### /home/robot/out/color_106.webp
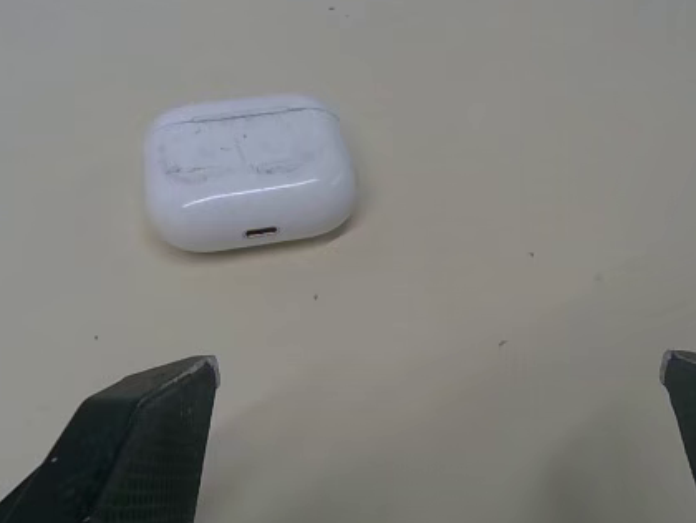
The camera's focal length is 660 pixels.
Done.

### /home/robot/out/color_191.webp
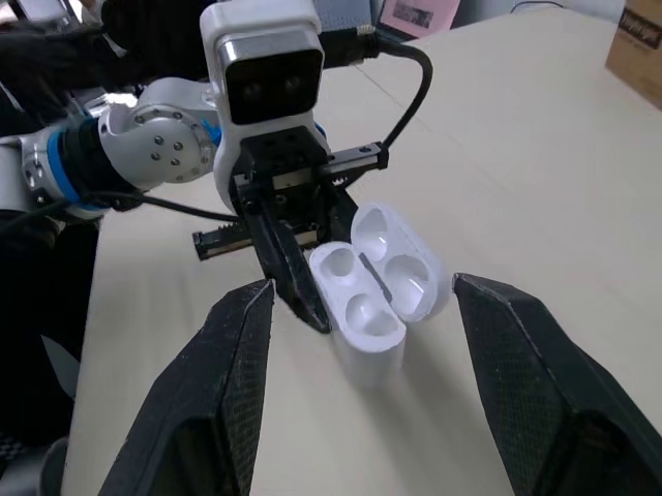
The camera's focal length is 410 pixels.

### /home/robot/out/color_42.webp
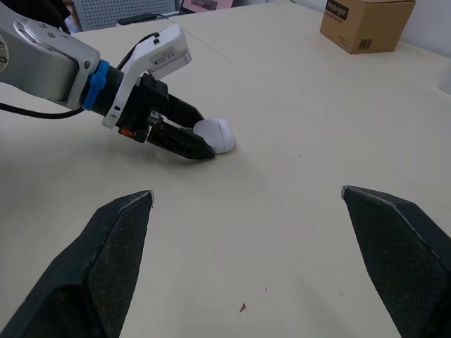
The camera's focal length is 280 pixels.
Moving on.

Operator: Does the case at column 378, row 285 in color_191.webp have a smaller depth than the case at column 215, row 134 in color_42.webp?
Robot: Yes.
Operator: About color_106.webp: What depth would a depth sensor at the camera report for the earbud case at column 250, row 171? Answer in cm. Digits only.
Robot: 15.6
